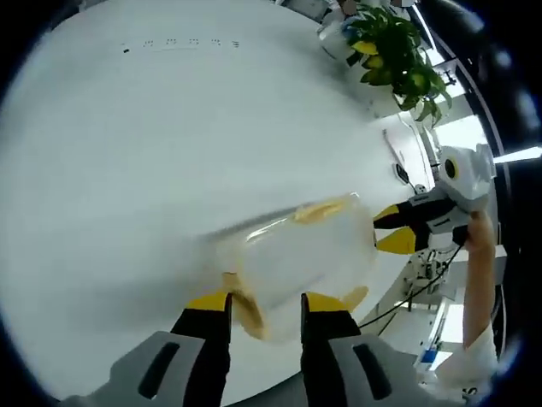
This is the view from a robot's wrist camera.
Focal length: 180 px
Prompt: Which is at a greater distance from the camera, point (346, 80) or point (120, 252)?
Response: point (346, 80)

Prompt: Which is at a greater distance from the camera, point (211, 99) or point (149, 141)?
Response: point (211, 99)

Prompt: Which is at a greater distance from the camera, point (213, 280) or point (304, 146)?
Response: point (304, 146)

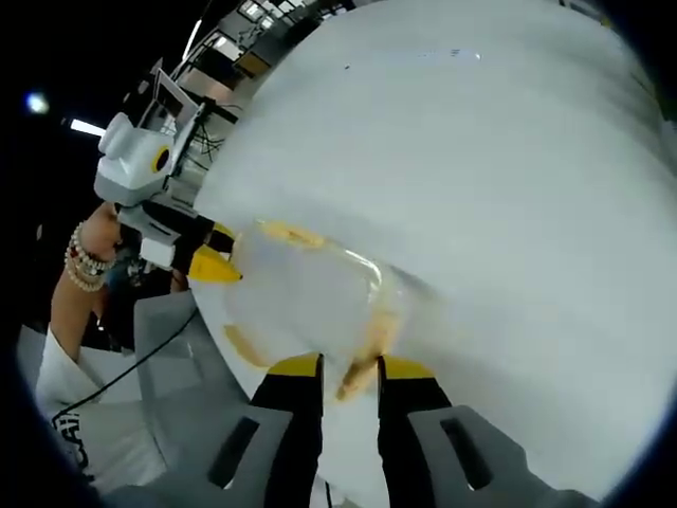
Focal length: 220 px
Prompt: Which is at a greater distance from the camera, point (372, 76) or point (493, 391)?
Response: point (372, 76)

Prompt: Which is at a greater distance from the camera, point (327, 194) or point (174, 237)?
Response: point (327, 194)

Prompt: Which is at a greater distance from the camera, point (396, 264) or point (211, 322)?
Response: point (211, 322)

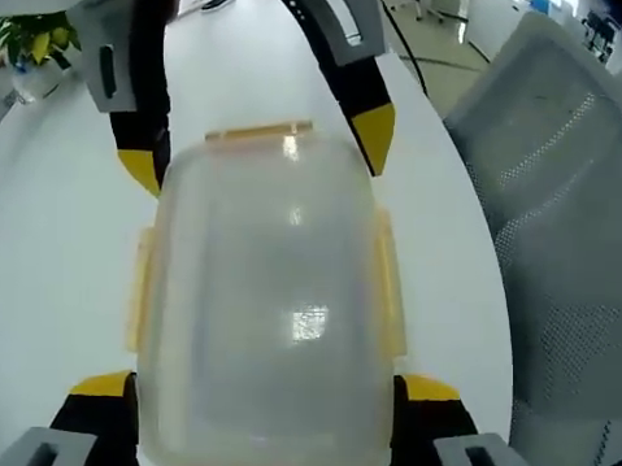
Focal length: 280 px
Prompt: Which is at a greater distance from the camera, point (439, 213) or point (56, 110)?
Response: point (56, 110)

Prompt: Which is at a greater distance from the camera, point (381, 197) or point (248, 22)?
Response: point (248, 22)

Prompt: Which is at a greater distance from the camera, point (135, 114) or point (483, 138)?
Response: point (483, 138)

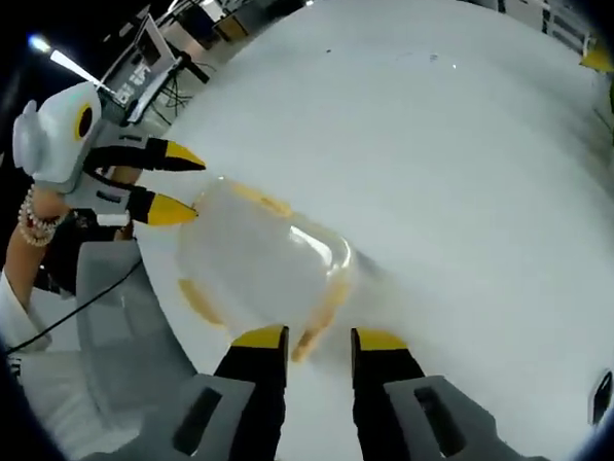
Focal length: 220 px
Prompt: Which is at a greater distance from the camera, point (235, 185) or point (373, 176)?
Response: point (235, 185)

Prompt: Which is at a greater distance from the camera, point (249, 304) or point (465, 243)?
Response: point (249, 304)

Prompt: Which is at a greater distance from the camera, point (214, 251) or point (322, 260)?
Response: point (214, 251)

